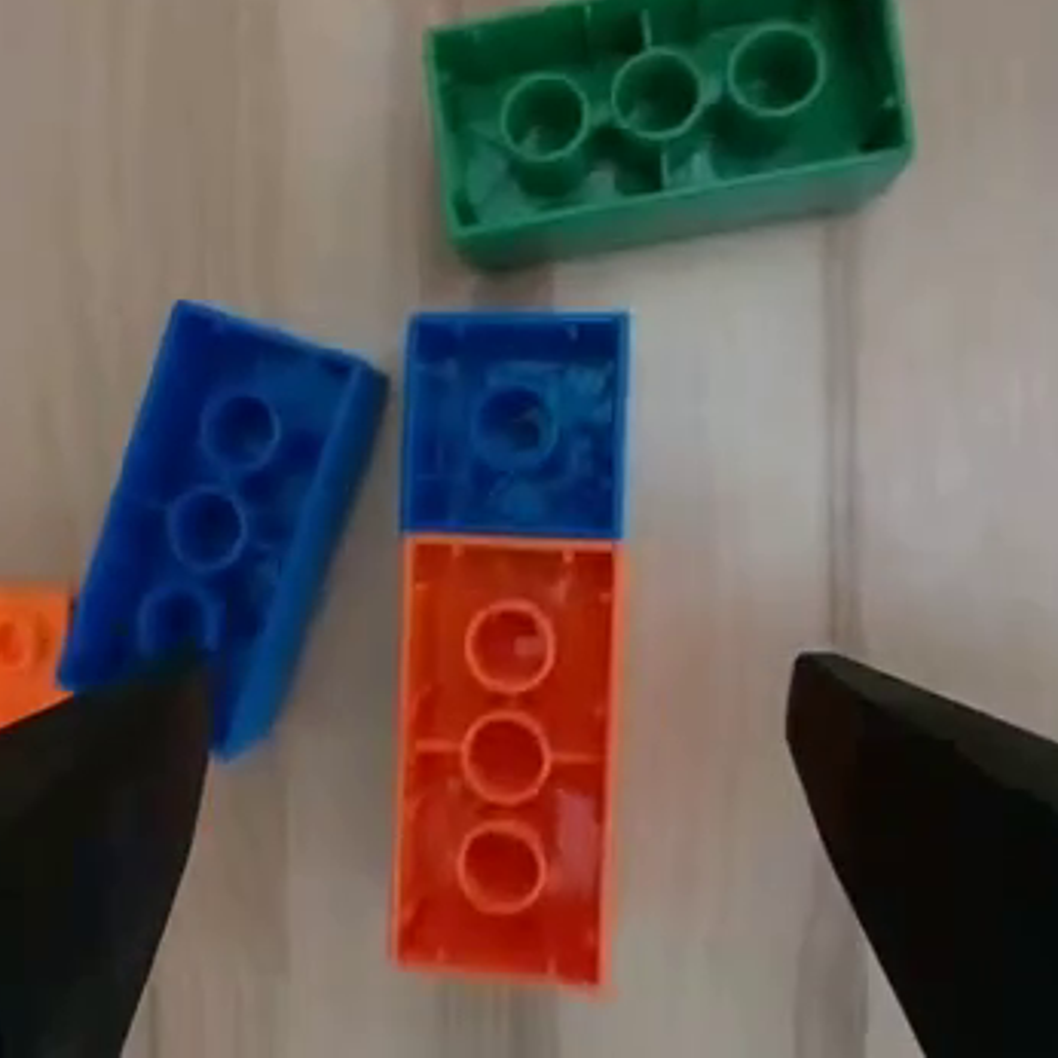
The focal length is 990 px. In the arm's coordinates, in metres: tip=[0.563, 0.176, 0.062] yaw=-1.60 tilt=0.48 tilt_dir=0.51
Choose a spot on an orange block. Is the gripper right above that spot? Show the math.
Orange block: pixel (509, 597)
Where the gripper would land: (556, 651)
Offset right in the image ≈ -0.006 m
Offset up in the image ≈ 0.007 m
Image right, in the arm's axes = (cos(yaw), sin(yaw)) = (cos(-1.60), sin(-1.60)) = (-0.029, -1.000)
Image up, in the arm's axes = (-sin(yaw), cos(yaw)) = (1.000, -0.029)
Move = offset right × image right + offset up × image up = -0.006 × (-0.029, -1.000) + 0.007 × (1.000, -0.029) = (0.007, 0.006) m
Goal = tip + move = (0.563, 0.176) + (0.007, 0.006) = (0.570, 0.182) m
Length of the move = √(0.007² + 0.006²) = 0.009 m
Lined up (within 0.02 m)? 0.009 < 0.02, so yes
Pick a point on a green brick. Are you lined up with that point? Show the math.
Green brick: pixel (671, 108)
Where the gripper would land: (556, 651)
Offset right in the image ≈ 0.018 m
Offset up in the image ≈ 0.079 m
Image right, in the arm's axes = (cos(yaw), sin(yaw)) = (cos(-1.60), sin(-1.60)) = (-0.029, -1.000)
Image up, in the arm's axes = (-sin(yaw), cos(yaw)) = (1.000, -0.029)
Move = offset right × image right + offset up × image up = 0.018 × (-0.029, -1.000) + 0.079 × (1.000, -0.029) = (0.078, -0.020) m
Goal = tip + move = (0.563, 0.176) + (0.078, -0.020) = (0.641, 0.156) m
Length of the move = √(0.078² + (-0.020)²) = 0.081 m
Lined up (within 0.02 m)? 0.081 ≥ 0.02, so no
